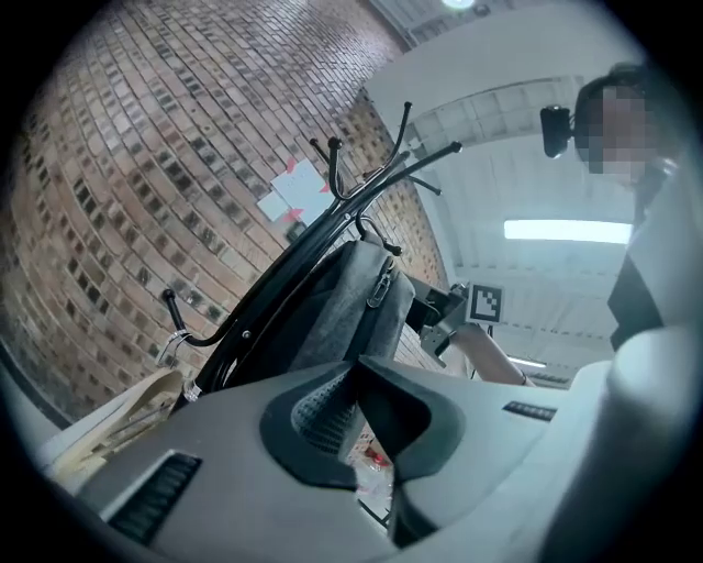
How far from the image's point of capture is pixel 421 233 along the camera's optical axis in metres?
1.319

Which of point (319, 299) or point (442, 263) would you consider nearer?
point (319, 299)

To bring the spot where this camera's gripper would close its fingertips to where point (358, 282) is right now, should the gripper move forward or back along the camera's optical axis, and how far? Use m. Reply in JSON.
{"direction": "forward", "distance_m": 0.041}

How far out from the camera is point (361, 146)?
2.650 ft

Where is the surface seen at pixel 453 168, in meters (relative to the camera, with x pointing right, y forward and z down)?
(0.905, 1.214, -1.004)

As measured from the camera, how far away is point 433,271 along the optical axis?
5.068ft

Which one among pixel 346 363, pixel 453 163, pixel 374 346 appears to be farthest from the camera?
pixel 453 163

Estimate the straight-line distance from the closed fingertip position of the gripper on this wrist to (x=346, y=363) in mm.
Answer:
18

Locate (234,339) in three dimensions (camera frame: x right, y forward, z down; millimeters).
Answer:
(-155, 182, 79)

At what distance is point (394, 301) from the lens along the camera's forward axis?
5.63 inches

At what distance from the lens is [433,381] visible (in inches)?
2.76

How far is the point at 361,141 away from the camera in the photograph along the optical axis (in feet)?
2.643

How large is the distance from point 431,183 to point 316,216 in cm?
131.5

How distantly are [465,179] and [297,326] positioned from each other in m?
1.808

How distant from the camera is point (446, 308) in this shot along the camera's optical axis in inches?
9.05

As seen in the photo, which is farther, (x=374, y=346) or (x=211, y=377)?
(x=211, y=377)

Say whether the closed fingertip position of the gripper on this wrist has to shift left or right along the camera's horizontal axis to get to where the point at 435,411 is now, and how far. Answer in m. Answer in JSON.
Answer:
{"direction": "right", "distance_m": 0.023}

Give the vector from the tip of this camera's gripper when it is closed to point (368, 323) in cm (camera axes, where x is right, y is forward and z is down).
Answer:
(0.4, 2.5, -1.6)

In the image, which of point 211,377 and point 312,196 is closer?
point 211,377

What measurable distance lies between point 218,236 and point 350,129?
875mm

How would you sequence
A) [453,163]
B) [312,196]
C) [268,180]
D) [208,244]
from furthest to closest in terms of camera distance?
[453,163]
[312,196]
[268,180]
[208,244]

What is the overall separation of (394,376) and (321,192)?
0.762 meters

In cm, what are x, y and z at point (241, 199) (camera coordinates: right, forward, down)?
(-38.7, 47.5, -27.3)

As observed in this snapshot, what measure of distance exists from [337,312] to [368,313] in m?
0.026

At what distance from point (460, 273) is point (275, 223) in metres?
2.401

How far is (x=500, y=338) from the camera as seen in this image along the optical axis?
2.273 meters

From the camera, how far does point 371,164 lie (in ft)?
2.869
